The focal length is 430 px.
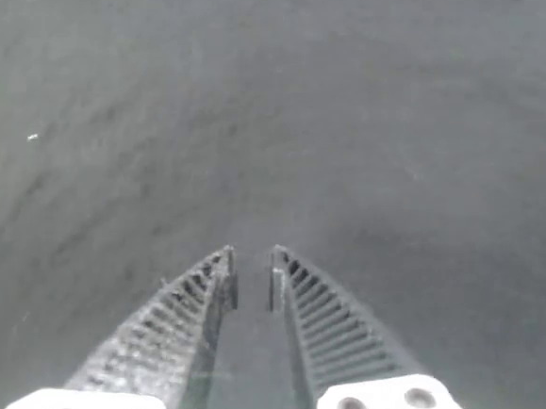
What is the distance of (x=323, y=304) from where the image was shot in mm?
106

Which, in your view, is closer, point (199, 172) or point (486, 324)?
point (486, 324)

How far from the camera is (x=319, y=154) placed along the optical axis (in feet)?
0.577

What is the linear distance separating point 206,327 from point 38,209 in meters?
0.121

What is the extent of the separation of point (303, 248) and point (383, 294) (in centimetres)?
3.5

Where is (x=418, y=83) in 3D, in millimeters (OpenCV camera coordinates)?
(60, -50, 178)

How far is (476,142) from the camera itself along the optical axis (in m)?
0.170

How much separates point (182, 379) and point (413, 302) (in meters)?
0.103

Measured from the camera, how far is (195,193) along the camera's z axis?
6.99 inches

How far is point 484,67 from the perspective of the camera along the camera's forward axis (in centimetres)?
17.7

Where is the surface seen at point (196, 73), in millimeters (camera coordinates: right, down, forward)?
(-34, -58, 190)

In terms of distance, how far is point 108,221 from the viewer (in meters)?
0.179

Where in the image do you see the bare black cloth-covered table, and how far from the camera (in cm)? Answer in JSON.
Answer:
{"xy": [377, 107], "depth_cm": 17.8}

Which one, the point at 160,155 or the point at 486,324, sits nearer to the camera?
the point at 486,324

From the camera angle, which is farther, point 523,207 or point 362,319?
point 523,207

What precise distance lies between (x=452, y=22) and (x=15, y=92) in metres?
0.196

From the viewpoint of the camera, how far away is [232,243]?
0.562 feet

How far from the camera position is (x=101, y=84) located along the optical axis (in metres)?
0.194
